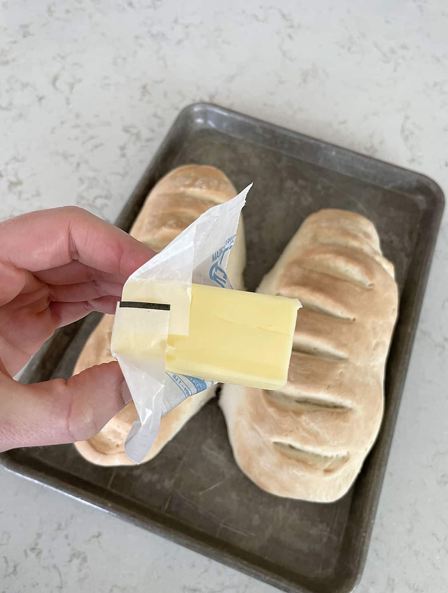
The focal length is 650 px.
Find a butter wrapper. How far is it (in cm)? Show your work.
Pixel: (160, 317)
Edge pixels: (124, 449), (250, 184)
Size in the image = sqrt((250 - 124)^2 + (449 - 184)^2) = 293 px
Physical size: about 13.7 cm
Distance from the camera = focal length * physical size / size in the image = 650 * 13.7 / 293 = 30.4 cm
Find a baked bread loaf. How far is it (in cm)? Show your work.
Pixel: (159, 233)
Edge pixels: (114, 464), (197, 165)
Size in the image = sqrt((197 - 114)^2 + (464 - 165)^2) = 310 px
Physical size: about 23.5 cm
Distance from the camera = focal length * physical size / size in the image = 650 * 23.5 / 310 = 49.3 cm
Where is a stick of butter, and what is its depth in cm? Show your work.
Pixel: (213, 333)
Edge pixels: (123, 318), (292, 345)
Size in the image = sqrt((292 - 123)^2 + (345 - 318)^2) = 171 px
Physical size: about 8.4 cm
Distance from the camera = focal length * physical size / size in the image = 650 * 8.4 / 171 = 31.9 cm
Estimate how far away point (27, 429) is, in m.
0.32
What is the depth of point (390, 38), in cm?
65.5
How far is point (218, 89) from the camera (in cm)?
63.0
